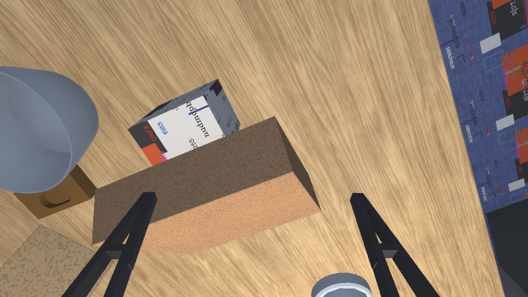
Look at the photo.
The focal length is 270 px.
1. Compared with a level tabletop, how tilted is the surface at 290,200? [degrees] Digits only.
38
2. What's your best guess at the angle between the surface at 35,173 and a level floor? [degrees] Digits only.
78
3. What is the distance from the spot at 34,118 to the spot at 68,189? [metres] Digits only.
0.086
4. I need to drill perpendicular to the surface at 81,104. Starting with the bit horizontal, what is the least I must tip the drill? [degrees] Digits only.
14
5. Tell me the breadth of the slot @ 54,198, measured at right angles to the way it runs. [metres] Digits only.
0.021
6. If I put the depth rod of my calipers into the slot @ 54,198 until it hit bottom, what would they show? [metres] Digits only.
0.008
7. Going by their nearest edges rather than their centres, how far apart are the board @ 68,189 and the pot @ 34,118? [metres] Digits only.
0.014
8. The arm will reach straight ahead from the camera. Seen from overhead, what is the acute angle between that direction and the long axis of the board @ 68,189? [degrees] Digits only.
66
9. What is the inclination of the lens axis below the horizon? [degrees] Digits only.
65
